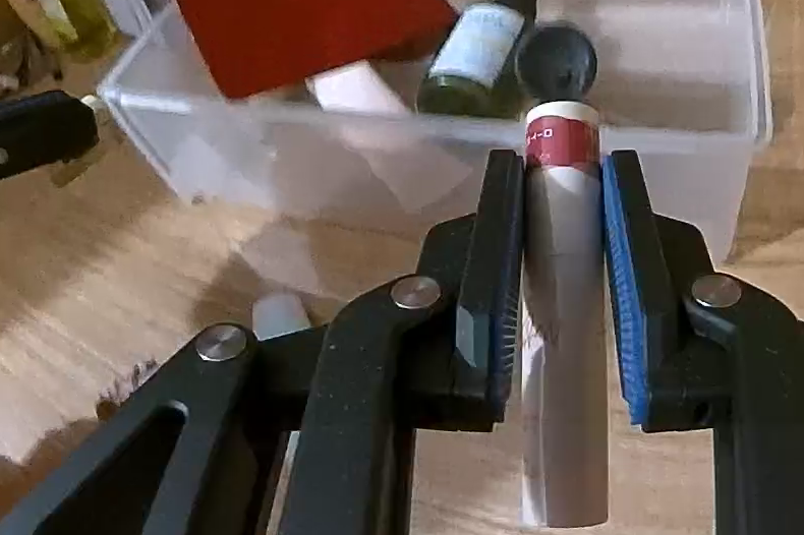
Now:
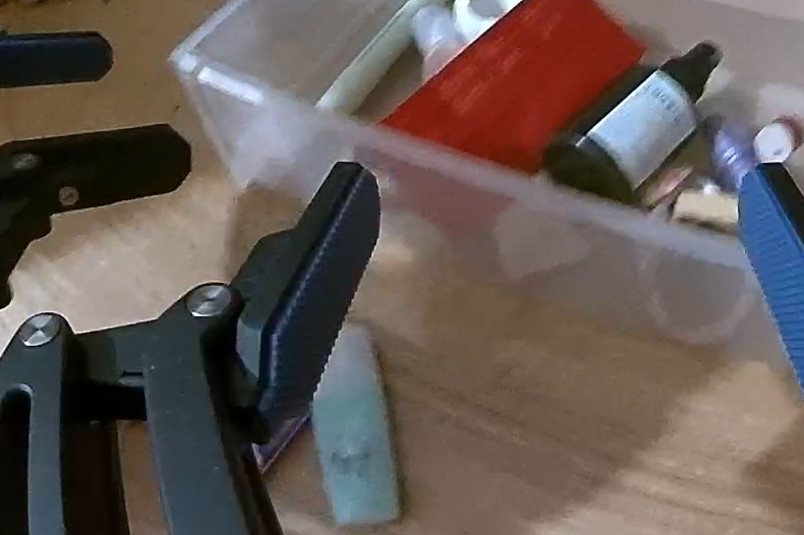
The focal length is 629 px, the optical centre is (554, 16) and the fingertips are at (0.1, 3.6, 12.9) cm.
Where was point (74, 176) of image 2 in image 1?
[5, 138]
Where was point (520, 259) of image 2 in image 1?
[411, 193]
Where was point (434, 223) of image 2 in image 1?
[333, 177]
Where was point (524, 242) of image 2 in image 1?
[410, 176]
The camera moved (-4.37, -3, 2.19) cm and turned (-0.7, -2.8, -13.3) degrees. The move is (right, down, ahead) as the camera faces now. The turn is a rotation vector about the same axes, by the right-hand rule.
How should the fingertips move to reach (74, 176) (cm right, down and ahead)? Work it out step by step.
In image 1: (5, 138)
Lens distortion: too large to triangulate
Depth by eye ≈ 11.3 cm
Right of the camera ≈ -11.4 cm
Down from the camera ≈ 3.8 cm
Offset = (right, down, depth) − fingertips = (-11.4, 3.8, 11.3) − (0.1, 3.6, 12.9) = (-11.5, 0.2, -1.6) cm
Would closing now pinch that exact spot? no
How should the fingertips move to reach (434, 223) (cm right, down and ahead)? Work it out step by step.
In image 1: (333, 177)
Lens distortion: large, but it mostly cancels out here
Corrected for the turn = (333, 177) rotated by (0.7, 2.8, 13.3) degrees = (338, 116)
Shift in y = 116 − 223 = -107 px
Pixels from centre = 116 − 16 = 100 px
Depth = (focal length × move down − pixels from centre × move ahead) ÷ shift = (629 × (-3) − 100 × 2.19) ÷ (-107) = (-1887 − 219) ÷ (-107) = -2106 ÷ (-107) = 19.7 cm
Right of the camera ≈ -4.0 cm
Down from the camera ≈ 6.8 cm
Offset = (right, down, depth) − fingertips = (-4.0, 6.8, 19.7) − (0.1, 3.6, 12.9) = (-4.1, 3.2, 6.8) cm
Would closing now pinch that exact spot? no
